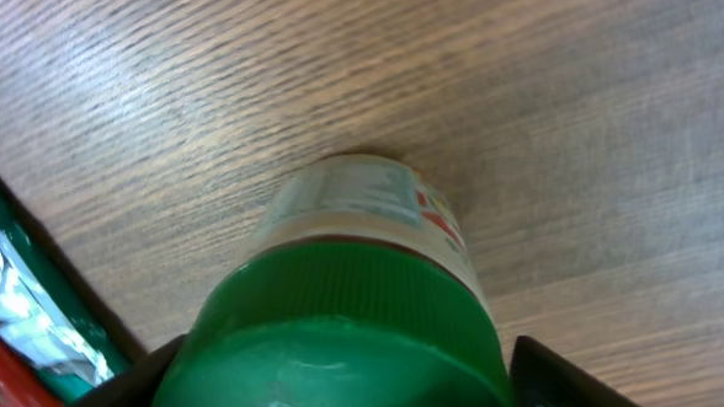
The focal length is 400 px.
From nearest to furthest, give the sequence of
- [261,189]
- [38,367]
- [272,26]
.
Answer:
1. [272,26]
2. [261,189]
3. [38,367]

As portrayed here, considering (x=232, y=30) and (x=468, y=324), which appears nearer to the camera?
(x=468, y=324)

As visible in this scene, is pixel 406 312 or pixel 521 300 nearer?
pixel 406 312

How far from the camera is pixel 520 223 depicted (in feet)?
0.45

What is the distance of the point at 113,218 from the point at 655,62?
187 mm

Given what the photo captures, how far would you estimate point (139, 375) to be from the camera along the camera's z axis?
0.230 ft

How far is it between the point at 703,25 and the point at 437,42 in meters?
0.07

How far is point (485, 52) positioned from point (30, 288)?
0.603ft

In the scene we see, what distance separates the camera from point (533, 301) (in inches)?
5.95

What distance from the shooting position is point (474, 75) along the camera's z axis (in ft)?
0.39

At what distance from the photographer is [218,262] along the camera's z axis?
0.501 feet

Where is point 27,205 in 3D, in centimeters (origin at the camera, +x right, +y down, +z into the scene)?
(-12.7, 0.1, 14.8)

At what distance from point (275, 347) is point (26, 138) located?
5.43 inches

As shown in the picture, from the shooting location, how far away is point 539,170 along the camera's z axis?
130 millimetres

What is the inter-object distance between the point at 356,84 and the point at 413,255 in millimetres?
65

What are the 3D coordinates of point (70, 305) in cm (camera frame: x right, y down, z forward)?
(-11.7, 4.1, 15.6)

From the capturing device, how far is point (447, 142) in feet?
0.42

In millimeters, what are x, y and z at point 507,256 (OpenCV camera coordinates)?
(52, 19, 144)

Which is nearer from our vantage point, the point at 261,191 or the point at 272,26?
the point at 272,26

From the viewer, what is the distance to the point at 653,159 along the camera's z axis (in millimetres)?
127

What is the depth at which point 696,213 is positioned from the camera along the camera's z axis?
133 mm

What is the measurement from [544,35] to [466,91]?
0.03 metres

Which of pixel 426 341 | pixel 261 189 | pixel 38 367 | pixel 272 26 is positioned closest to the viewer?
pixel 426 341
